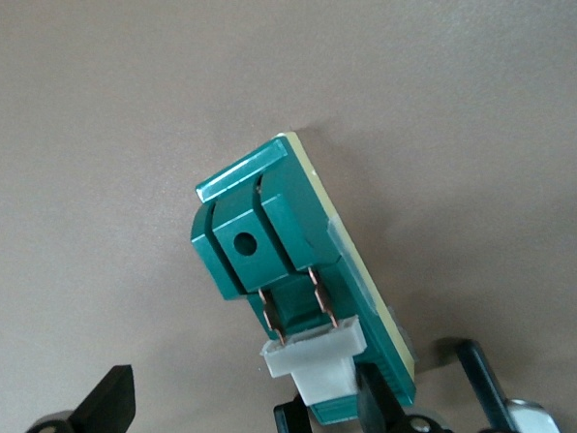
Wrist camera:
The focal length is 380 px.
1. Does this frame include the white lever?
yes
